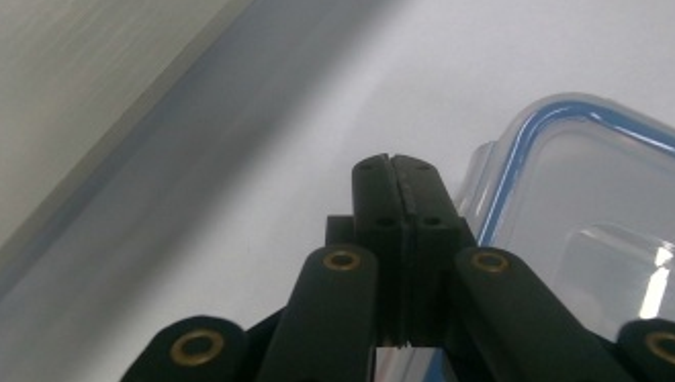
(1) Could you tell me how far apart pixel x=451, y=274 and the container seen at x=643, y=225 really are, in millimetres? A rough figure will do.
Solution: Roughly 134 mm.
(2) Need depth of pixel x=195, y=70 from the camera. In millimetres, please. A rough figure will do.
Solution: Roughly 173 mm.
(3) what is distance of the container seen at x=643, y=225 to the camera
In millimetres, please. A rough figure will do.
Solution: Roughly 168 mm.
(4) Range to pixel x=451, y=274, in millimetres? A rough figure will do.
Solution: Roughly 79 mm.
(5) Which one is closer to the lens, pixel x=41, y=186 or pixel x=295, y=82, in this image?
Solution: Pixel x=41, y=186.
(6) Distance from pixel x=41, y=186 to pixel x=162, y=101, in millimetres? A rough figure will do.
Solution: Roughly 49 mm.
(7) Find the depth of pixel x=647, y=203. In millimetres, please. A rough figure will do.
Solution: Roughly 170 mm.
